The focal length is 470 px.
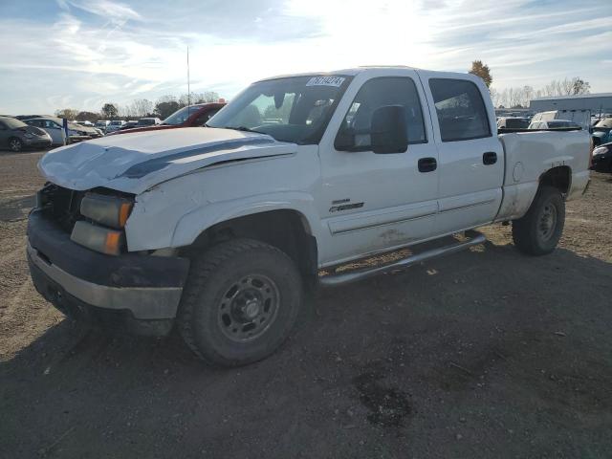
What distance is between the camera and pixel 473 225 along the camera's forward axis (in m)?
4.70

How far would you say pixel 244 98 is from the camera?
432 centimetres

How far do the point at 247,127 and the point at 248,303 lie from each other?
1584mm

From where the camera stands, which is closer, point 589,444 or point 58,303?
point 589,444

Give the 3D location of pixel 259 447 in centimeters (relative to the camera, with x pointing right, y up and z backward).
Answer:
(-24, -112, -240)

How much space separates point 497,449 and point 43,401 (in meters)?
2.58

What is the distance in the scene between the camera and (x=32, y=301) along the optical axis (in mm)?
4105

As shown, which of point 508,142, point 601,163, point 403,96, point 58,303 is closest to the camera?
point 58,303

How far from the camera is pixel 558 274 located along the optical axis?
16.2 feet

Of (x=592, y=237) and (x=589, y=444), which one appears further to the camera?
(x=592, y=237)

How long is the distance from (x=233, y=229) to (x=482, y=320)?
2.19 m

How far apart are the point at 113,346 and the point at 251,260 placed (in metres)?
1.31

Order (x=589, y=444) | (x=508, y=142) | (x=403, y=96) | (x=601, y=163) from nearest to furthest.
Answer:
(x=589, y=444) → (x=403, y=96) → (x=508, y=142) → (x=601, y=163)

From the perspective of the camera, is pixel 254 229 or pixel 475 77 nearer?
pixel 254 229

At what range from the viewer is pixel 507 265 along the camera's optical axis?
523 cm

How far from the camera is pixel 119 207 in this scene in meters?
2.57

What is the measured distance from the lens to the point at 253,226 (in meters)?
3.36

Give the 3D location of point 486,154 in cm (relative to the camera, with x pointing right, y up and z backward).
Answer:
(173, 72, -448)

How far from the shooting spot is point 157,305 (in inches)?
104

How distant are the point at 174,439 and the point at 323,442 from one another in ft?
2.60

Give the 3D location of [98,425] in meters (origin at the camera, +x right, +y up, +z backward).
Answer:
(-1.15, -1.09, -2.59)

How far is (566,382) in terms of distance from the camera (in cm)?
296

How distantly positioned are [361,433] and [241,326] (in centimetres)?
103
